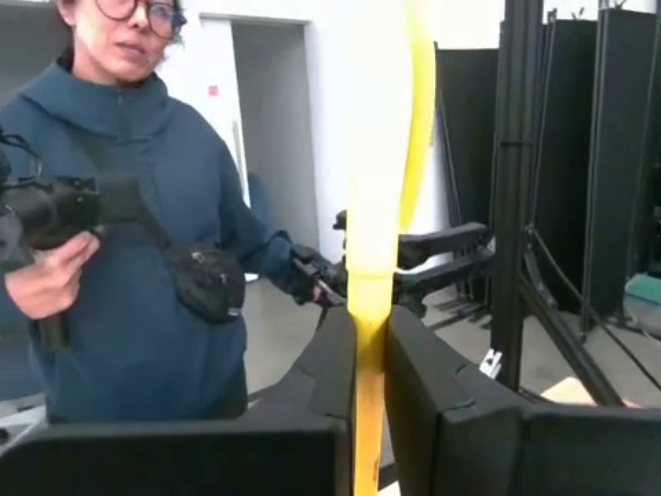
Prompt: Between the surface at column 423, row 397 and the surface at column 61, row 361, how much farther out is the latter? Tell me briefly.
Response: 21.5 inches, approximately.

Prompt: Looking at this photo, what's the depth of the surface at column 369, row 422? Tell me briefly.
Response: Approximately 3.9 inches.

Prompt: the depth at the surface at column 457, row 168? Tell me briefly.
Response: It's roughly 122.4 inches from the lens.

